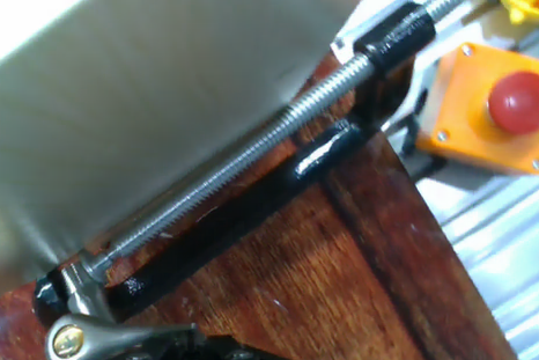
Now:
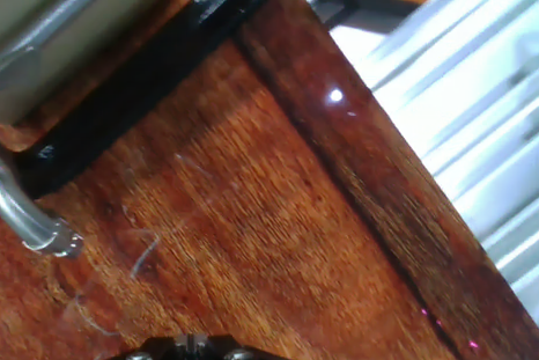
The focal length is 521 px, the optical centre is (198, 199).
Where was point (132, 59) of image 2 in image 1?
[227, 207]
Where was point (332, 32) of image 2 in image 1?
[418, 185]
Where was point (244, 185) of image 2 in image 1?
[319, 324]
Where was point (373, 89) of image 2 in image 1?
[453, 243]
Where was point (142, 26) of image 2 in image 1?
hidden
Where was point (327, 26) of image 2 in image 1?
[414, 178]
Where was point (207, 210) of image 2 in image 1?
[280, 344]
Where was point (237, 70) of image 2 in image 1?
[321, 211]
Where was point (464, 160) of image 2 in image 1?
[536, 319]
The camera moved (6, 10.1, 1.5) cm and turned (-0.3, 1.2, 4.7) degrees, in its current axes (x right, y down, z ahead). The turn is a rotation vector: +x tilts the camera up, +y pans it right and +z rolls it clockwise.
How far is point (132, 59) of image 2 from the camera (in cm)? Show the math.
Match in image 1: (227, 207)
Lens distortion: small
Without the rotation = (227, 207) rotated by (0.3, -1.2, -4.7) degrees = (217, 202)
Shift in y = 202 − 59 = 143 px
Pixels from centre = 202 − 199 = 3 px
Depth = (focal length × move down − pixels from centre × move ahead) / shift = (521 × 10.1 − 3 × 1.5) / 143 = (5262.1 − 4.5) / 143 = 5257.6 / 143 = 36.8 cm
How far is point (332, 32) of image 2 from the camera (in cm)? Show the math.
Match in image 1: (418, 185)
Lens distortion: small
Without the rotation = (418, 185) rotated by (0.3, -1.2, -4.7) degrees = (403, 165)
Shift in y = 165 − 32 = 133 px
Pixels from centre = 165 − 199 = -34 px
Depth = (focal length × move down − pixels from centre × move ahead) / shift = (521 × 10.1 − (-34) × 1.5) / 133 = (5262.1 − (-51)) / 133 = 5313.1 / 133 = 39.9 cm
